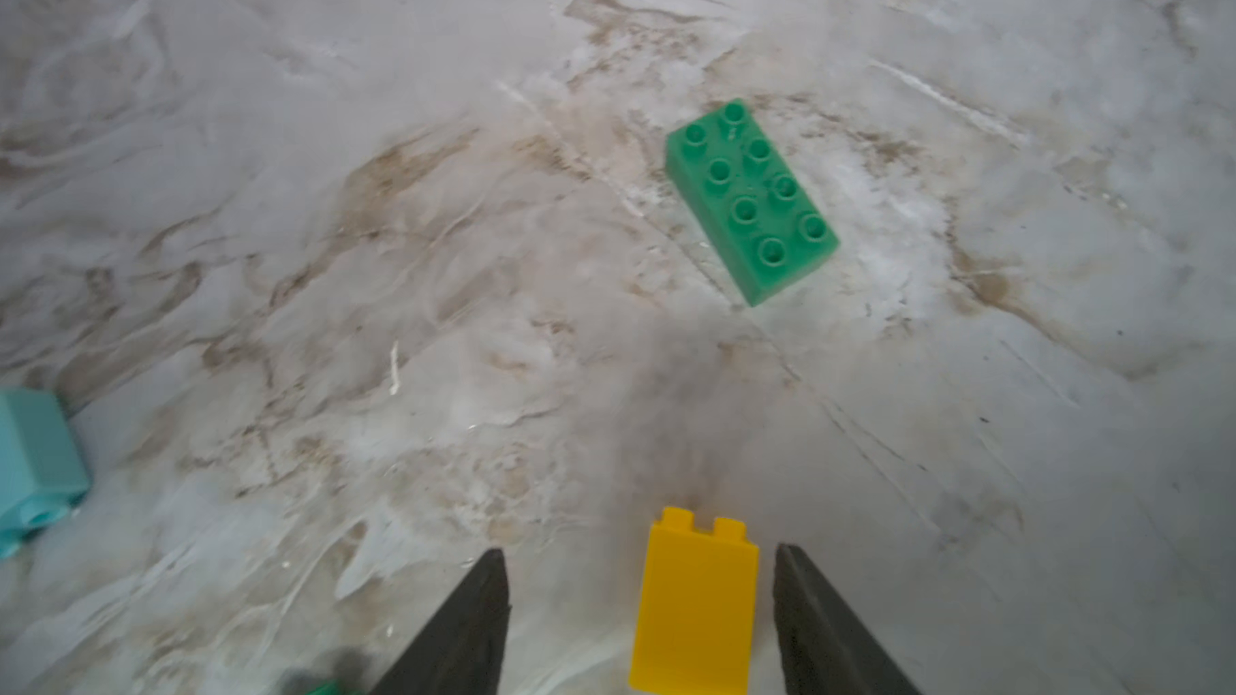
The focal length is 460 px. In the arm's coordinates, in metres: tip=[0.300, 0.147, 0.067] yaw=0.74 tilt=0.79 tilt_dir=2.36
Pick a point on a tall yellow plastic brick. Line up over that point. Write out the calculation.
Tall yellow plastic brick: pixel (702, 570)
Going straight down, the gripper lands at: (654, 545)
Offset right in the image ≈ 0.014 m
Offset up in the image ≈ -0.006 m
Image right, in the arm's axes = (cos(yaw), sin(yaw)) = (cos(0.74), sin(0.74)) = (0.738, 0.674)
Image up, in the arm's axes = (-sin(yaw), cos(yaw)) = (-0.674, 0.738)
Move = offset right × image right + offset up × image up = 0.014 × (0.738, 0.674) + (-0.006) × (-0.674, 0.738) = (0.014, 0.005) m
Target = tip + move = (0.300, 0.147) + (0.014, 0.005) = (0.314, 0.152) m
Distance to move = √(0.014² + 0.005²) = 0.015 m
Already lined up (within 0.02 m)? 0.015 < 0.02, so yes
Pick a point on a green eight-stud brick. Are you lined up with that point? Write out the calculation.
Green eight-stud brick: pixel (765, 226)
Going straight down, the gripper lands at: (654, 545)
Offset right in the image ≈ 0.038 m
Offset up in the image ≈ 0.093 m
Image right, in the arm's axes = (cos(yaw), sin(yaw)) = (cos(0.74), sin(0.74)) = (0.738, 0.674)
Image up, in the arm's axes = (-sin(yaw), cos(yaw)) = (-0.674, 0.738)
Move = offset right × image right + offset up × image up = 0.038 × (0.738, 0.674) + 0.093 × (-0.674, 0.738) = (-0.035, 0.094) m
Target = tip + move = (0.300, 0.147) + (-0.035, 0.094) = (0.265, 0.241) m
Distance to move = √((-0.035)² + 0.094²) = 0.100 m
Lined up (within 0.02 m)? 0.100 ≥ 0.02, so no
